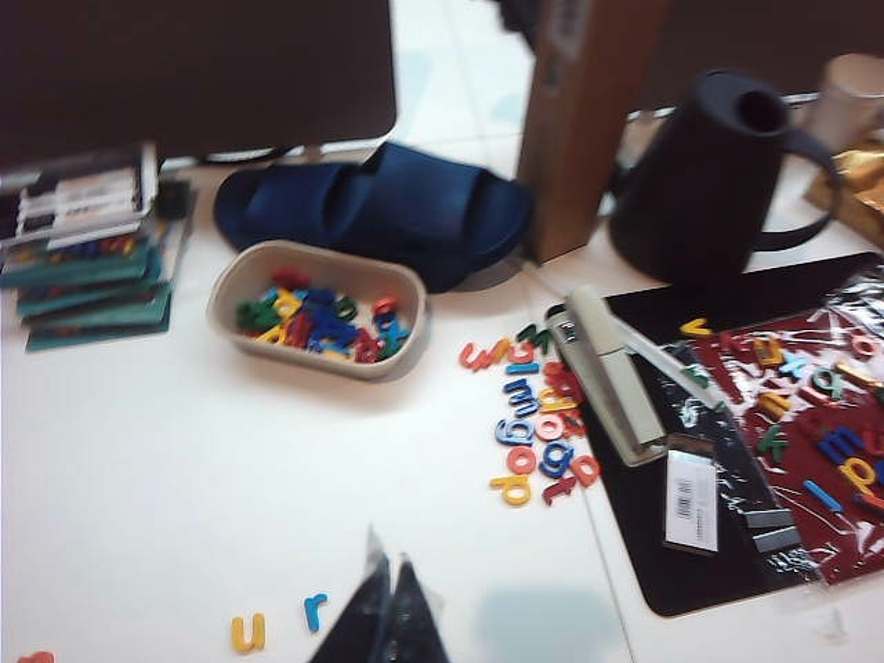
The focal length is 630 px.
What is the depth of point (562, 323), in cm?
59.6
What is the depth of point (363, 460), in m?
0.53
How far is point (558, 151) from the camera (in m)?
0.54
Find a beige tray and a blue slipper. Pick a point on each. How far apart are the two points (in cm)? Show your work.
Beige tray: pixel (366, 279), depth ≈ 60.1 cm
Blue slipper: pixel (434, 214), depth ≈ 56.4 cm
Gap in the image plane ≈ 8.6 cm
Depth gap = 60.1 - 56.4 = 3.7 cm
Total distance = √(gap in the image plane² + depth gap²) = √(8.6² + 3.7²) = 9.4 cm
